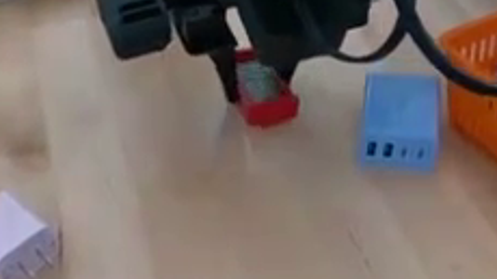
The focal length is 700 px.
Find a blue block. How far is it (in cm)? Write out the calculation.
Pixel: (398, 117)
Opposite edges: (398, 170), (406, 75)
Size in pixels = sqrt((406 - 398)**2 + (170 - 75)**2) = 95 px
Actual size ~ 6.1 cm
Distance = focal length * actual size / size in pixels = 700 * 6.1 / 95 = 44.9 cm
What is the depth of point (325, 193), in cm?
42.1
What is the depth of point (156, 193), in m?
0.438
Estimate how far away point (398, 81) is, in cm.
43.2
